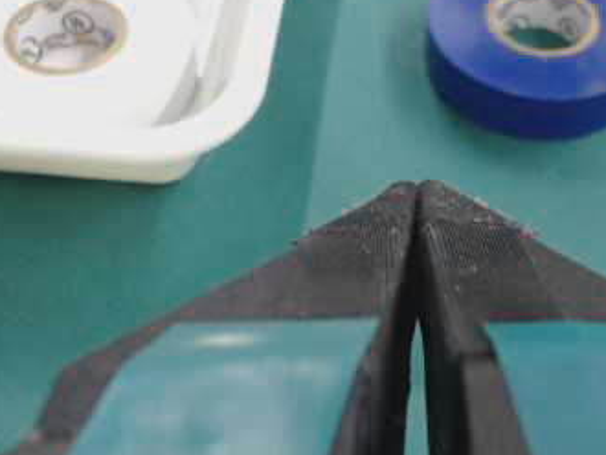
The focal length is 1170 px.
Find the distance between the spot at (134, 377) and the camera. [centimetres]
8.3 centimetres
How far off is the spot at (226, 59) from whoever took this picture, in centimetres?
33.9 centimetres
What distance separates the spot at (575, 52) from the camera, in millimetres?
326 millimetres
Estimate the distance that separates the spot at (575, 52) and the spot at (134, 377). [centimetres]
26.6 centimetres
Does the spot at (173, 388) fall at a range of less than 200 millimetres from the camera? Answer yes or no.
Yes
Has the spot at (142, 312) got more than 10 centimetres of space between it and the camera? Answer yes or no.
Yes
